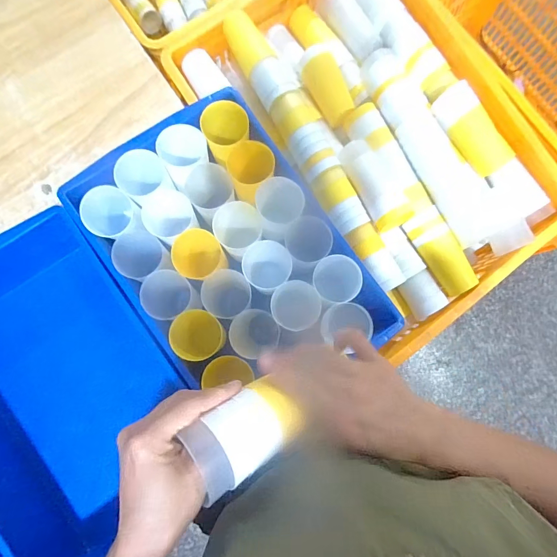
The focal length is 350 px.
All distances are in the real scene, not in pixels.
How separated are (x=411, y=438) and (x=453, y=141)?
1.725 ft

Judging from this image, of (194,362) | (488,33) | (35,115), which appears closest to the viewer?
(194,362)

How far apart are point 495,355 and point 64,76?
1.460 meters

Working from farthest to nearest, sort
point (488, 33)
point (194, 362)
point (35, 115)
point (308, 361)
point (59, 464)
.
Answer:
point (488, 33) > point (35, 115) > point (59, 464) > point (194, 362) > point (308, 361)

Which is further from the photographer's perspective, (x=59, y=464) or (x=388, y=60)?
(x=388, y=60)

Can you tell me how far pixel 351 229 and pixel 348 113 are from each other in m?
0.213

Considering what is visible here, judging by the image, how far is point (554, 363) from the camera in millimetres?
1258

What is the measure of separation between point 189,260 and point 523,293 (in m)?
1.334

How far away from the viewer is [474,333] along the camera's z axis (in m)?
1.279

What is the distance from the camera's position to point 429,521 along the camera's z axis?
20.4cm

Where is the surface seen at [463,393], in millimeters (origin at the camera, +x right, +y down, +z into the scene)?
(687, 428, 1230)

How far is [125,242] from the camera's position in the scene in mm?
470

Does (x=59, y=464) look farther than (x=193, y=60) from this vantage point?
No

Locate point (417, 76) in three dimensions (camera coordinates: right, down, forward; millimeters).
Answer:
(249, -354, 637)

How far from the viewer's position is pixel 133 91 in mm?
609

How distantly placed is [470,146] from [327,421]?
550mm

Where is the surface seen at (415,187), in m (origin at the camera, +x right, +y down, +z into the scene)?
(0.227, -0.148, 0.581)

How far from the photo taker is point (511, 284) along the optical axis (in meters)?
1.315

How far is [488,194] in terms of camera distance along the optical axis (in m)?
0.608

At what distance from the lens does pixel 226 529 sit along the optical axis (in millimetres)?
279

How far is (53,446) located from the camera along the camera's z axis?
0.513 meters

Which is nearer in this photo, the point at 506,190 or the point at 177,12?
the point at 506,190

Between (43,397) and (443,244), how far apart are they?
665 millimetres
